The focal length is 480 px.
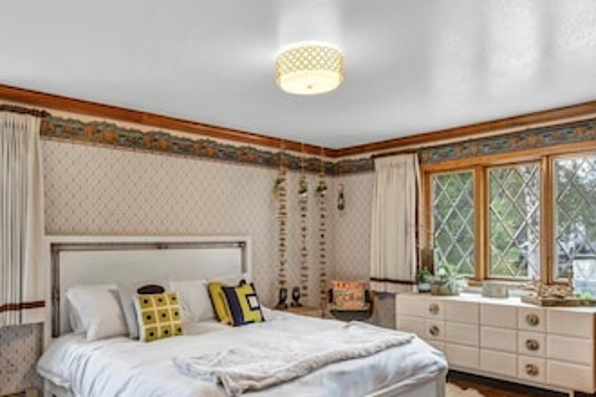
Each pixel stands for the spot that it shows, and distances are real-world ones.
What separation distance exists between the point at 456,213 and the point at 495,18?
2887 mm

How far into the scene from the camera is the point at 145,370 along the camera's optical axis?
255 centimetres

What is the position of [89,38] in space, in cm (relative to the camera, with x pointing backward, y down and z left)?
(-271, -88, 117)

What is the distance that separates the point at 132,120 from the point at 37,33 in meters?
1.62

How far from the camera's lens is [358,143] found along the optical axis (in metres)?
5.80

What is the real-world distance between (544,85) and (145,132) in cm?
322

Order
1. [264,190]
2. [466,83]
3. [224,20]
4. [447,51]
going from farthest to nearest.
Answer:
1. [264,190]
2. [466,83]
3. [447,51]
4. [224,20]

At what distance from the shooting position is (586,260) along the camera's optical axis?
4259 millimetres

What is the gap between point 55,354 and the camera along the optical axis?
324 centimetres

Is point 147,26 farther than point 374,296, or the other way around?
point 374,296

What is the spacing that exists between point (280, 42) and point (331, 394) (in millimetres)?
1981

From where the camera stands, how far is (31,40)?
2704 mm

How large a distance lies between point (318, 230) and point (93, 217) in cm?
289

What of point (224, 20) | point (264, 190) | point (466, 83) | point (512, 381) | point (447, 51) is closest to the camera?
point (224, 20)

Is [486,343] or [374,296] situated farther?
[374,296]

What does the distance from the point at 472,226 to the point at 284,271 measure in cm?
206

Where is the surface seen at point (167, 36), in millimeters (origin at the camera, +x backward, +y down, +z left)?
(-2728, -881, 738)

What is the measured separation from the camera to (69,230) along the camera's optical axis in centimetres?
379

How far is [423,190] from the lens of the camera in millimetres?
5405

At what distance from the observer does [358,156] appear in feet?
19.7

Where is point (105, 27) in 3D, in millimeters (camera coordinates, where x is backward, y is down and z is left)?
(-2582, -890, 1028)

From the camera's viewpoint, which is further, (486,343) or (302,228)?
(302,228)

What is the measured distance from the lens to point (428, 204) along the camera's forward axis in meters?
5.41
